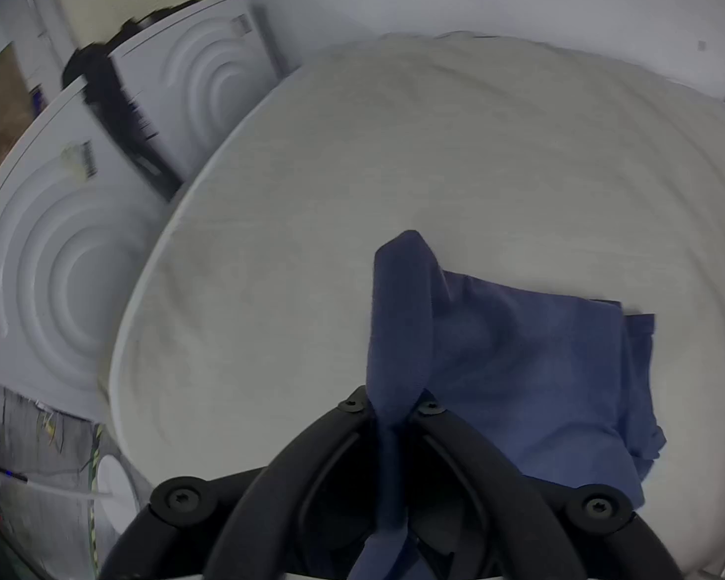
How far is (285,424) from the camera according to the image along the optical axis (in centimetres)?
23.2

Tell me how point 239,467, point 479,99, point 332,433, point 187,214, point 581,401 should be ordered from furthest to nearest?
point 187,214
point 479,99
point 239,467
point 581,401
point 332,433

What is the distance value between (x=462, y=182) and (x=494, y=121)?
0.14 metres

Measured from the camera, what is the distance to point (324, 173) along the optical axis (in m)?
0.35

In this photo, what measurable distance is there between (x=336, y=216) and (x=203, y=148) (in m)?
0.59

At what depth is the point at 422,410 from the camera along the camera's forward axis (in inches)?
3.49

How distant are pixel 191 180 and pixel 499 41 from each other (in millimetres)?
852

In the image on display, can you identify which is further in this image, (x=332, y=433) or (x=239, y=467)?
(x=239, y=467)

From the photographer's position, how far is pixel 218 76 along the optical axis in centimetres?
58.6

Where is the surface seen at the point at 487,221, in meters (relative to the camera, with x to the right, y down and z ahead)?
(0.125, -0.068, 0.258)

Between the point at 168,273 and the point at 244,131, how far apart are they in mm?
330

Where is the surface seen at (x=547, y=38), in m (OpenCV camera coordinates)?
(0.552, -0.779, 0.498)

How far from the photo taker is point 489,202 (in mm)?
267

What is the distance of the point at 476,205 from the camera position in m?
0.27

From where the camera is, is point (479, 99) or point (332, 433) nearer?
point (332, 433)

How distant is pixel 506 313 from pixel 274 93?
697 mm

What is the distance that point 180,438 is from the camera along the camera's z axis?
251 millimetres

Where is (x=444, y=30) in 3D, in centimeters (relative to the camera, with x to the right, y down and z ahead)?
(23.7, -82.9, 61.3)

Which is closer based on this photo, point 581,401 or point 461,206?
point 581,401

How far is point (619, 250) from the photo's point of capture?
202 mm

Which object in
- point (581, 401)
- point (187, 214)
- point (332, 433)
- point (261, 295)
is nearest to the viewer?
point (332, 433)

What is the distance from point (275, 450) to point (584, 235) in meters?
0.36

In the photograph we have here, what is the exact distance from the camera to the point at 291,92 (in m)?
0.54
